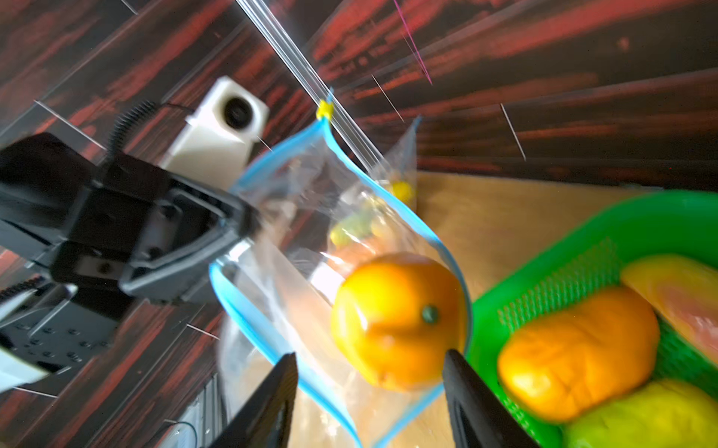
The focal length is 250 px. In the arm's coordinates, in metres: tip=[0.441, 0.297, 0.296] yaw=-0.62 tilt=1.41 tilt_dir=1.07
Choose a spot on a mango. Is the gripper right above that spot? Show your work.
Mango: at (396, 318)
Going straight down, the gripper lands at: (406, 394)
Error right in the image ≈ 0.010 m, ignoring height (the point only appears left of the landing spot because of the viewpoint)
Error up in the image ≈ 0.021 m
Image right, in the arm's axes = (cos(yaw), sin(yaw)) = (cos(-0.62), sin(-0.62)) = (0.814, -0.581)
Image up, in the arm's axes = (-sin(yaw), cos(yaw)) = (0.581, 0.814)
Move = error right × image right + error up × image up = 0.010 × (0.814, -0.581) + 0.021 × (0.581, 0.814) = (0.020, 0.011) m
New position = tip + move = (0.441, 0.297) + (0.020, 0.011) = (0.461, 0.308) m
Distance to move = √(0.020² + 0.011²) = 0.023 m
Lined up (within 0.02 m)? 0.023 ≥ 0.02, so no
